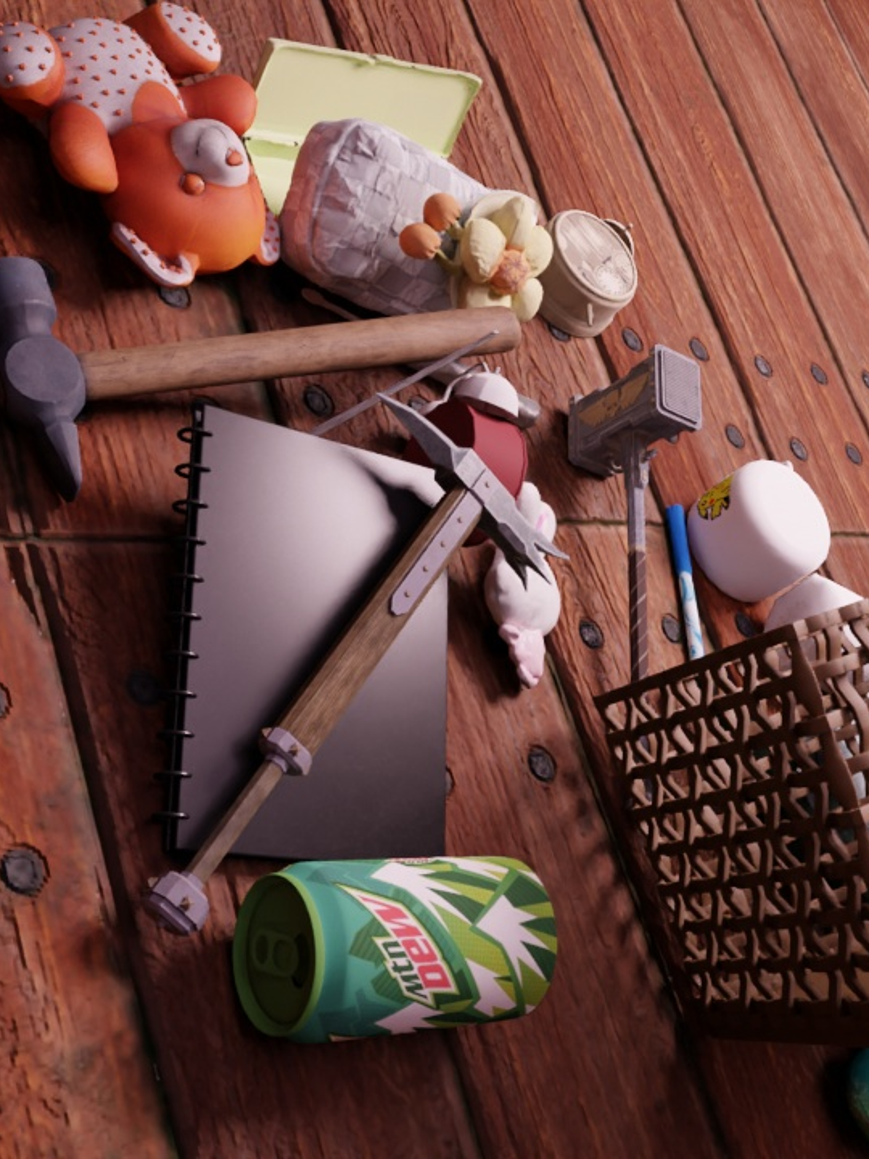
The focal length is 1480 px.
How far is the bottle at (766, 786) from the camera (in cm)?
99.0
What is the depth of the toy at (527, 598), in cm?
92.0
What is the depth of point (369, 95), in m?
0.98
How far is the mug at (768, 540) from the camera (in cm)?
111.0
